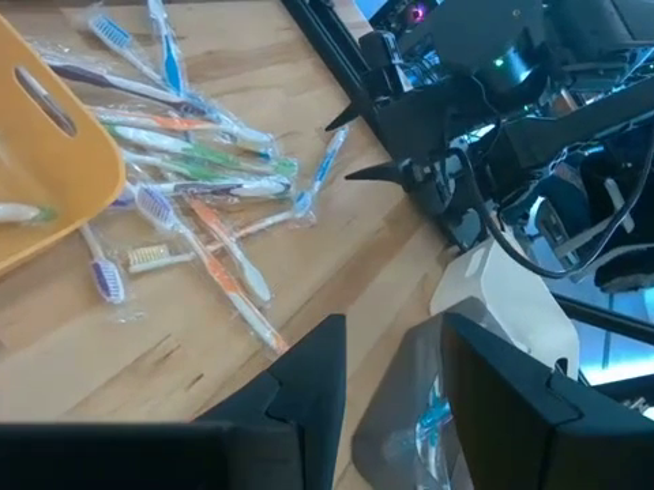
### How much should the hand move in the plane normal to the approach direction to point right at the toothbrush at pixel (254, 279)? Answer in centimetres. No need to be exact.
Left 10 centimeters; down 10 centimeters

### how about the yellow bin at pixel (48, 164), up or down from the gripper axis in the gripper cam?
Up

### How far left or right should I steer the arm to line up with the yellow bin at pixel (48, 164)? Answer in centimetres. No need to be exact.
Left 20 centimeters

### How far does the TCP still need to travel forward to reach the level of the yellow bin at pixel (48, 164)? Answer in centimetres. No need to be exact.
17 centimeters

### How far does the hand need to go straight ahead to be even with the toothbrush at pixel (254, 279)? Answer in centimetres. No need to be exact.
24 centimeters

